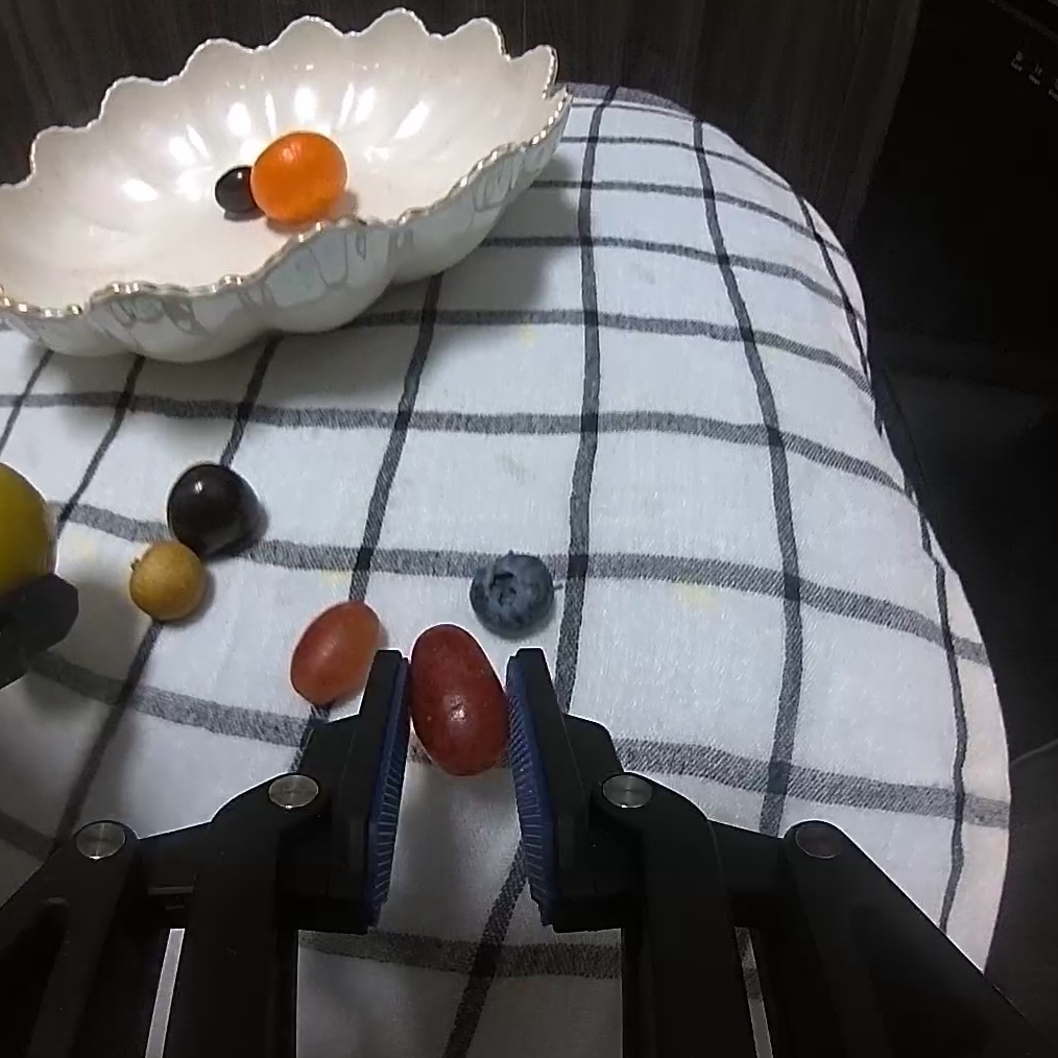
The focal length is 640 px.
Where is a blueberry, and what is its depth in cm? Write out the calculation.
Pixel: (509, 595)
Edge pixels: (477, 616), (549, 574)
Size in the image = √((549 - 477)² + (616 - 574)²) = 83 px
Physical size ≈ 2.1 cm
Depth = focal length · physical size / size in the image = 640 · 2.1 / 83 = 16.2 cm
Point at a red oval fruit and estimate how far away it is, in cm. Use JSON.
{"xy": [457, 702], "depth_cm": 11.3}
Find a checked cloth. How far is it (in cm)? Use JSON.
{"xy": [631, 392], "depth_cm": 20.8}
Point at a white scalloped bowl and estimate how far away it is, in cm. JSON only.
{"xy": [115, 250], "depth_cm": 28.1}
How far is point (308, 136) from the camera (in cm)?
24.9
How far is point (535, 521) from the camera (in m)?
0.184
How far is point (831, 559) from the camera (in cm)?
16.3
